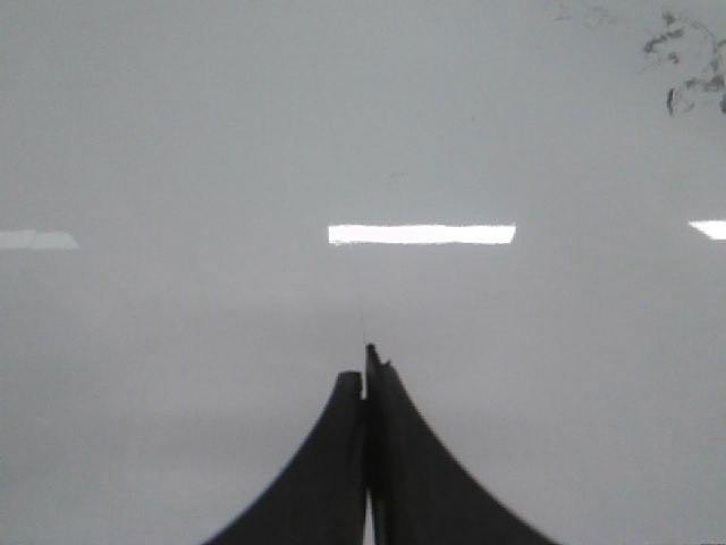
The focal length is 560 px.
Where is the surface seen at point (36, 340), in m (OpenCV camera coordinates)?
(-0.189, 0.047, 0.330)

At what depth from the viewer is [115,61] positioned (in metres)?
0.332

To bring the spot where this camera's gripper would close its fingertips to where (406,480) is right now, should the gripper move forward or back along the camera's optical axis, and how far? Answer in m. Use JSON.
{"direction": "back", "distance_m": 0.042}

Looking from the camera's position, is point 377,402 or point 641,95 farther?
point 641,95

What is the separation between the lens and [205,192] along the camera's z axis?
327 mm

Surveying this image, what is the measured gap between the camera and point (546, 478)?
1.038 feet

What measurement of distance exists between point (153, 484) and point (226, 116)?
21.7 centimetres

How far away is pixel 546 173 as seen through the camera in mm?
320

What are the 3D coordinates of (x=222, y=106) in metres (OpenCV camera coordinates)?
(-0.080, -0.090, 0.328)

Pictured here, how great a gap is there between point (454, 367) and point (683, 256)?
0.143 metres

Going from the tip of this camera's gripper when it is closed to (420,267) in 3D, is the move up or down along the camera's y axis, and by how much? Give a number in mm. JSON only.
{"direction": "up", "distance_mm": 27}

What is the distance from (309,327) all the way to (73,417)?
0.147 m

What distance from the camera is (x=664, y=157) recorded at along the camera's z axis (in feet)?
1.044

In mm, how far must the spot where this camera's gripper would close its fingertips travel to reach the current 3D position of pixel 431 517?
51

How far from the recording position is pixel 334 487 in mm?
73

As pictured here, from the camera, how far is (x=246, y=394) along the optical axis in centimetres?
32.4

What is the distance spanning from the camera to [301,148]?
0.326 m

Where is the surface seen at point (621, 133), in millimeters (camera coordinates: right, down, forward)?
(148, -71, 319)

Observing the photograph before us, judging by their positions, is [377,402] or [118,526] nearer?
[377,402]

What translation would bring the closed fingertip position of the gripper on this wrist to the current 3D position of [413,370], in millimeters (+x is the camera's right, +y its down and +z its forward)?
(28, 32, 203)

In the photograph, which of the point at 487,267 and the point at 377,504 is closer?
the point at 377,504

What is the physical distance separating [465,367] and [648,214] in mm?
134

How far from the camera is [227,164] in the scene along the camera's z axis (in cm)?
32.7

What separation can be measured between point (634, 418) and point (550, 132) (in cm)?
16.8

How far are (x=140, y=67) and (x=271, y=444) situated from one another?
0.233 m
